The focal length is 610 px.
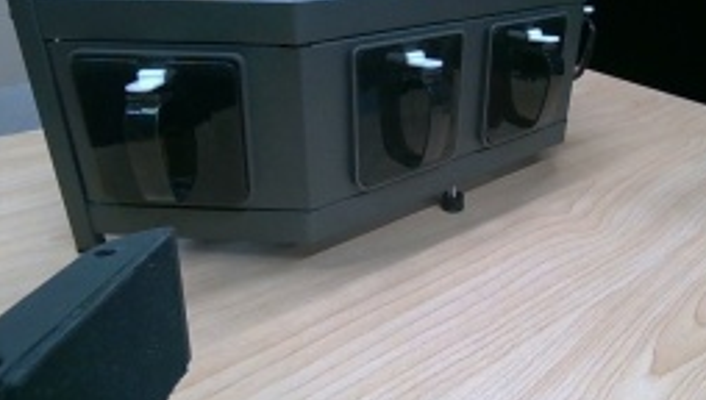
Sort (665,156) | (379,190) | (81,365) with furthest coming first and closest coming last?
(665,156) > (379,190) > (81,365)

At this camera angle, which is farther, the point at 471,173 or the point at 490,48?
the point at 471,173

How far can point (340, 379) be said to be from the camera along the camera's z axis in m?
0.314

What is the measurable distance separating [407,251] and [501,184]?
0.152 meters

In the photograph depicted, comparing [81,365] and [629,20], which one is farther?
[629,20]

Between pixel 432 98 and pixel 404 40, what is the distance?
0.131 ft

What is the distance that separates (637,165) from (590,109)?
177 mm

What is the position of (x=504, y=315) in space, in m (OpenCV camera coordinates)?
(0.093, 0.071, 0.363)

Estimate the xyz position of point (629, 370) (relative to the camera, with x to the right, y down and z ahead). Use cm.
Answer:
(15.2, 9.4, 31.8)

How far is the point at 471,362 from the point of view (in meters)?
0.326

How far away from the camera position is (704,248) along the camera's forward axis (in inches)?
17.18

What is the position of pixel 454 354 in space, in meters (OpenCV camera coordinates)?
(0.057, 0.086, 0.332)

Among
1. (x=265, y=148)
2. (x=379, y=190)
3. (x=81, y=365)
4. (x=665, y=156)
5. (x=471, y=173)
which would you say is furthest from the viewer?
(x=665, y=156)

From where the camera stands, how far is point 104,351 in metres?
0.075

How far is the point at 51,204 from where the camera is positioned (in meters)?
0.483

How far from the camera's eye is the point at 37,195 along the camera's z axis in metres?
0.496

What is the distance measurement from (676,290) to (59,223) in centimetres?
43.8

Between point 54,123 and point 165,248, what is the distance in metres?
0.324

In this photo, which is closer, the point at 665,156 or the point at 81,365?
the point at 81,365

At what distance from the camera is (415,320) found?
1.172 ft

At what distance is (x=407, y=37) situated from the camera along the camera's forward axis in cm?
37.9

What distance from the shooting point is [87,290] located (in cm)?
7.6

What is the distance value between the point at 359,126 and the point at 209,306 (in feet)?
0.469
